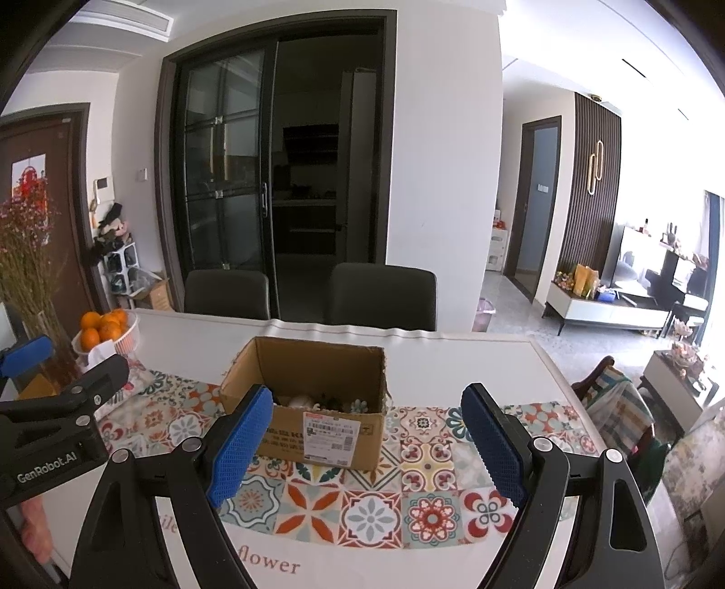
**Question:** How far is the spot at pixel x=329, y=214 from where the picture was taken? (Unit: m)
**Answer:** Its depth is about 3.323 m.

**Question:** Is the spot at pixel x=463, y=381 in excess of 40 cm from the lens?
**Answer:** Yes

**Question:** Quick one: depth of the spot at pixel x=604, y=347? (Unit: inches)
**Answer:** Its depth is about 78.6 in.

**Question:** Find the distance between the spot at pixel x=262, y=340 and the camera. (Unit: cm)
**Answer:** Roughly 46.8 cm from the viewpoint.

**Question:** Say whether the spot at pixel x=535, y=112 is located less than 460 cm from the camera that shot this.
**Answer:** Yes

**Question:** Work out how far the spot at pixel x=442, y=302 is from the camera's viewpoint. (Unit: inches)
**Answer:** It's about 66.0 in away.

